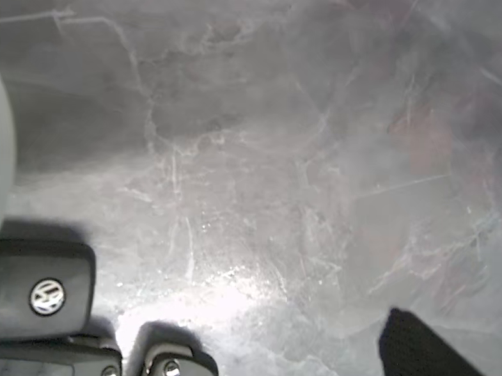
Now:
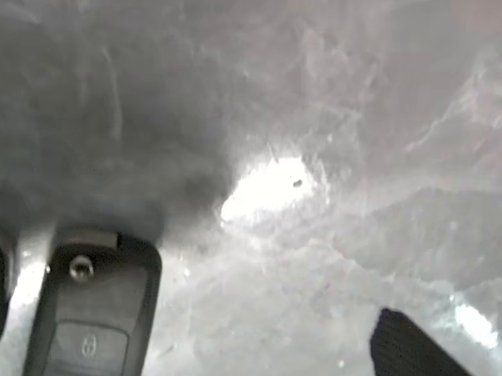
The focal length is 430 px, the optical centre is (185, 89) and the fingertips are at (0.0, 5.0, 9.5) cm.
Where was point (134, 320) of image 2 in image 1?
out of view
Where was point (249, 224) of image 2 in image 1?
[268, 343]
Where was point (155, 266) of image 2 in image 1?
[215, 370]
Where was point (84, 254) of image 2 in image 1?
[174, 360]
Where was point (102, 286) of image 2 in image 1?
out of view
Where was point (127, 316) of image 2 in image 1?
out of view
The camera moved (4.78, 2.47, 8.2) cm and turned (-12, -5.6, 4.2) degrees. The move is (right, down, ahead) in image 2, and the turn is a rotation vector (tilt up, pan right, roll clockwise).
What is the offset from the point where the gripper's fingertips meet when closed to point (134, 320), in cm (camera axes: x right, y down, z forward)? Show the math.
In image 1: out of view, so can't triangulate
Depth by eye: about 12.2 cm
Right of the camera: about -1.5 cm
Down from the camera: about 6.1 cm
Offset = (right, down, depth) - fingertips = (-1.5, 6.1, 12.2) - (0.0, 5.0, 9.5) = (-1.5, 1.1, 2.7) cm
Between the fingers? no
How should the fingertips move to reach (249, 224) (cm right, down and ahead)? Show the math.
In image 1: (268, 343)
Lens distortion: small
Without the rotation = (268, 343) rotated by (12, 5.6, -4.2) degrees = (317, 230)
Parallax in x = 317 - 249 = 68 px
Pixels from centre = 317 - 185 = 132 px
Depth = (focal length * move right - pixels from centre * move ahead) / parallax = (430 * 4.78 - 132 * 8.2) / 68 = (2055.4 - 1082.4) / 68 = 973 / 68 = 14.3 cm
Right of the camera: about 2.1 cm
Down from the camera: about 4.2 cm
Offset = (right, down, depth) - fingertips = (2.1, 4.2, 14.3) - (0.0, 5.0, 9.5) = (2.1, -0.8, 4.8) cm
Between the fingers? no
